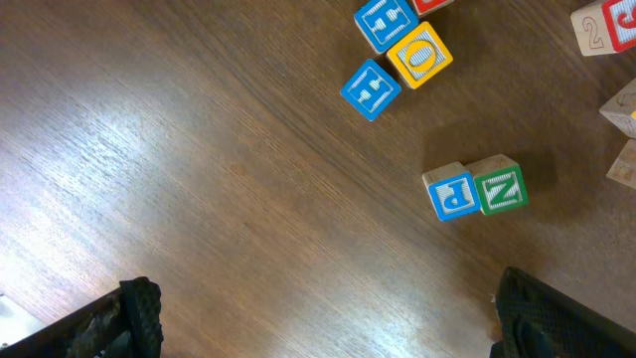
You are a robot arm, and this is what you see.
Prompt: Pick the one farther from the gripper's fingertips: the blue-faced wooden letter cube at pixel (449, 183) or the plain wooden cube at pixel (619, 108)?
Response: the plain wooden cube

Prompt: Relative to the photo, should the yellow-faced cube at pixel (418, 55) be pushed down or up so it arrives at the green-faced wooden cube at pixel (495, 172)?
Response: down

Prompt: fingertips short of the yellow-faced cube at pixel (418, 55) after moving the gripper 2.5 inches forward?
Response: yes

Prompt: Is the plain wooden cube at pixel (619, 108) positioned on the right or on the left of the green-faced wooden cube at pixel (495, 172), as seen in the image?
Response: right

